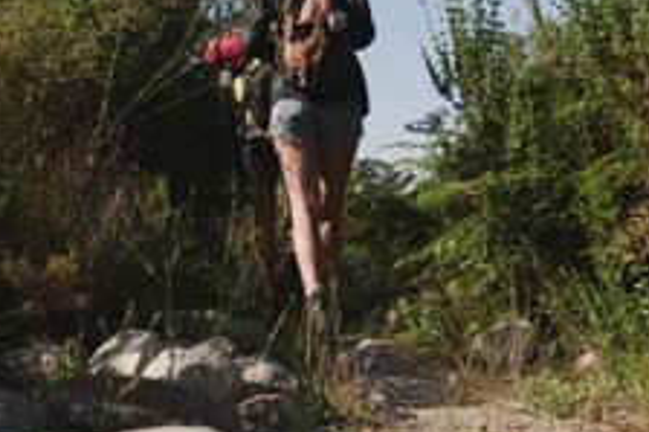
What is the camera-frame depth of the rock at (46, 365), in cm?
498.6
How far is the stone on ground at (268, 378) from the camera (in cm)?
498.8
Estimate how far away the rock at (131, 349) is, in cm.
513.3
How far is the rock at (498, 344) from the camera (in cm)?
610.5
